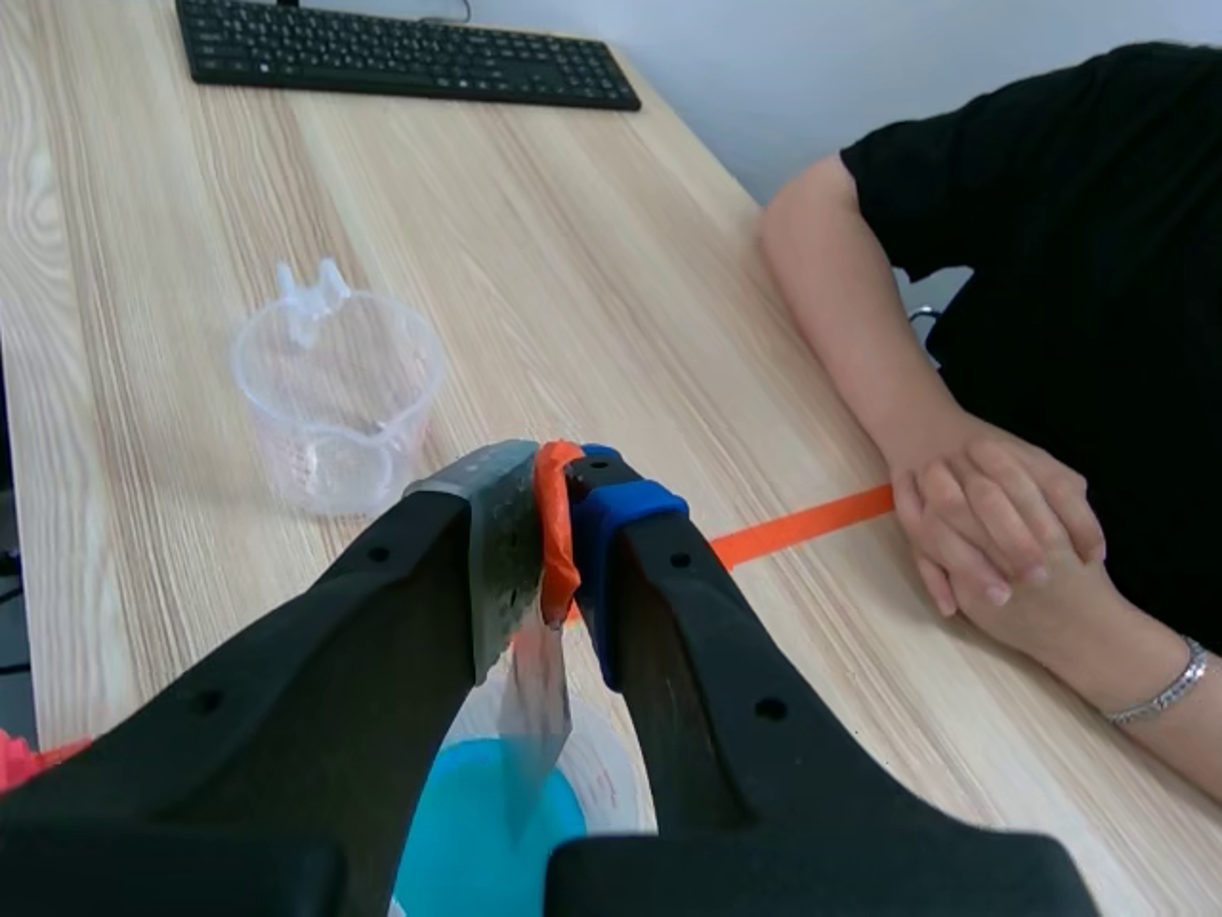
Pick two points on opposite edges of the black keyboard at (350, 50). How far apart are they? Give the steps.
Physical span ~ 41.0 cm
Endpoints: (183, 40), (618, 67)
Span in pixels = sqrt((618 - 183)**2 + (67 - 40)**2) = 436 px
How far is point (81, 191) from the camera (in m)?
0.481
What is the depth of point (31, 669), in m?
0.305
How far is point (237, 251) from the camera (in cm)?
48.9
